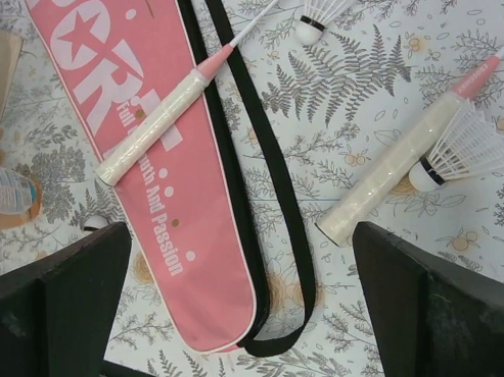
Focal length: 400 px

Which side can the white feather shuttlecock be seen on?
right
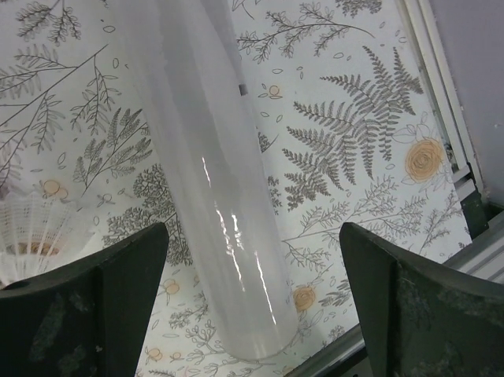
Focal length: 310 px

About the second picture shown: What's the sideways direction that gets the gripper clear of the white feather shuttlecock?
right
